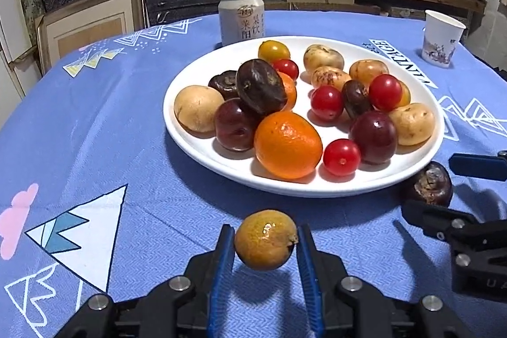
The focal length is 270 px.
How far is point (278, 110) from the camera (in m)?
0.183
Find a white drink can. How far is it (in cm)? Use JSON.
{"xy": [240, 9], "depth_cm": 31.3}
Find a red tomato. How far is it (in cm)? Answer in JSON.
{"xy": [342, 153], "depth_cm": 17.5}
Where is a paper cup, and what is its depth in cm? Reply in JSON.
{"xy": [442, 30], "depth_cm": 31.4}
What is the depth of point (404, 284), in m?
0.140
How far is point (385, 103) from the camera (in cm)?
20.1
